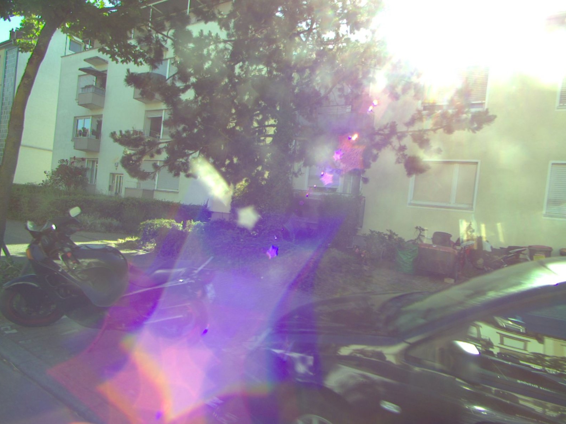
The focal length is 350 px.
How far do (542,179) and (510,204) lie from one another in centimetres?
108

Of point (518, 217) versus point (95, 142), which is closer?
point (518, 217)

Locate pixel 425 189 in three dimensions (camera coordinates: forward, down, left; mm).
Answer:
(12485, -756, -5118)

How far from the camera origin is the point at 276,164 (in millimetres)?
9441

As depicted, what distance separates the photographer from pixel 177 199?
748 inches

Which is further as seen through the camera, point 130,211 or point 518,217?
point 130,211

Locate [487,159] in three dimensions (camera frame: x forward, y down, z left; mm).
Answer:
(11347, -1655, -6668)

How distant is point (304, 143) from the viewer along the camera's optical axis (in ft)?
29.4

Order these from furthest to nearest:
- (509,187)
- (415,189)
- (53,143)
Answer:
(53,143) > (415,189) > (509,187)

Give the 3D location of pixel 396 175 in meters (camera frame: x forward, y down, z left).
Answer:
(12.86, -1.29, -4.18)

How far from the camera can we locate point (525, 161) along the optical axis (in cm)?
1079

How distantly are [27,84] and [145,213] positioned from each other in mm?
9444

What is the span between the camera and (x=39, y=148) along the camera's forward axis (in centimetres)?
3057

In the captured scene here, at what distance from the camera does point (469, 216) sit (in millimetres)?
11519

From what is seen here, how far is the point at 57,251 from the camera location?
135 inches

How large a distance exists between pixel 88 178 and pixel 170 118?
814 inches

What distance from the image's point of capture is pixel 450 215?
1181 centimetres

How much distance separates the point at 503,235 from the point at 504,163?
2208mm

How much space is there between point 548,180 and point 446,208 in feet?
9.62

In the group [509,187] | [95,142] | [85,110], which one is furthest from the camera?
[85,110]

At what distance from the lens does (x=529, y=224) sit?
10669 mm

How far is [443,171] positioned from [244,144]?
25.5ft

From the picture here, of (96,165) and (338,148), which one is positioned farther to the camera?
(96,165)
